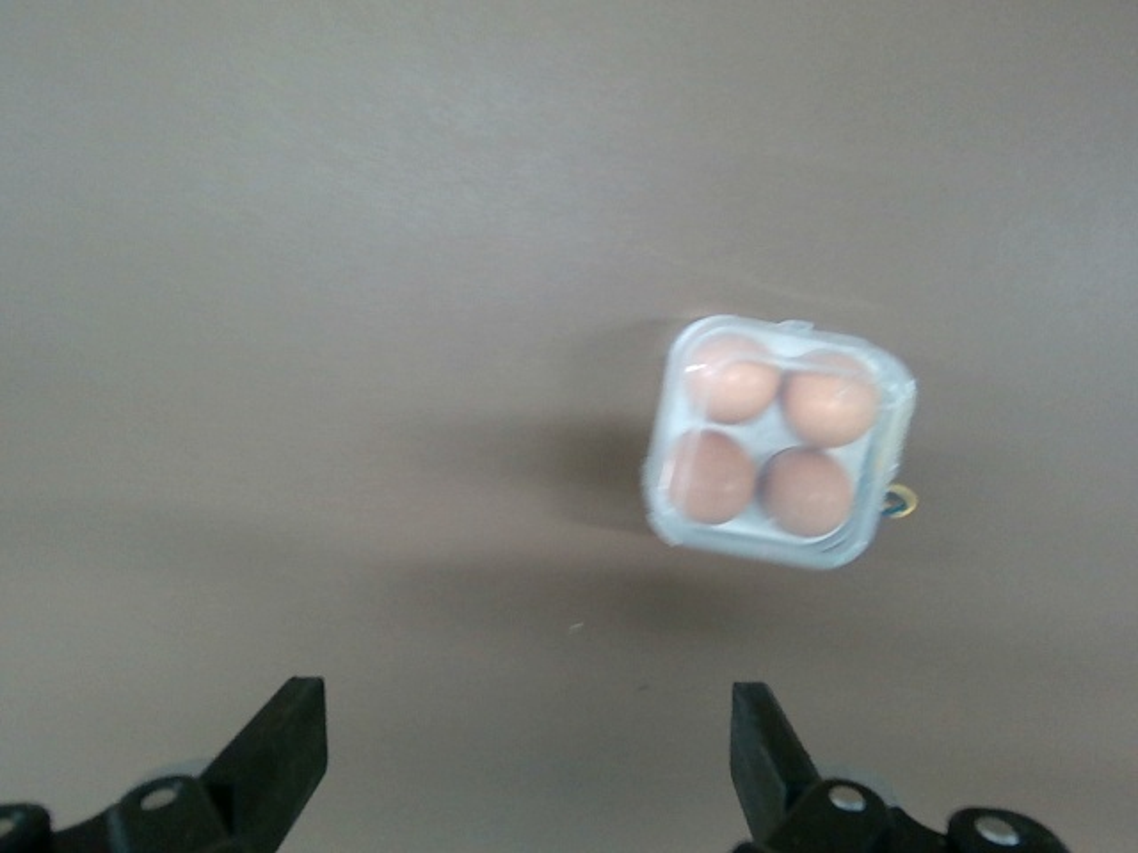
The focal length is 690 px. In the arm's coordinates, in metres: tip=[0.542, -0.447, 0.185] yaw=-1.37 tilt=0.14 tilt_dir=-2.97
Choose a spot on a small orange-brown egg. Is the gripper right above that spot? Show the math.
Small orange-brown egg: at (809, 493)
Spot straight below the gripper: (555, 471)
Error right in the picture ≈ 0.114 m
Error up in the picture ≈ 0.001 m
Picture right, in the arm's axes = (cos(yaw), sin(yaw)) = (cos(-1.37), sin(-1.37)) = (0.199, -0.980)
Picture up, in the arm's axes = (-sin(yaw), cos(yaw)) = (0.980, 0.199)
Move = error right × picture right + error up × picture up = 0.114 × (0.199, -0.980) + 0.001 × (0.980, 0.199) = (0.024, -0.112) m
Goal = tip + move = (0.542, -0.447) + (0.024, -0.112) = (0.566, -0.559) m
Distance to move = √(0.024² + (-0.112)²) = 0.115 m
Lined up (within 0.02 m)? 0.115 ≥ 0.02, so no
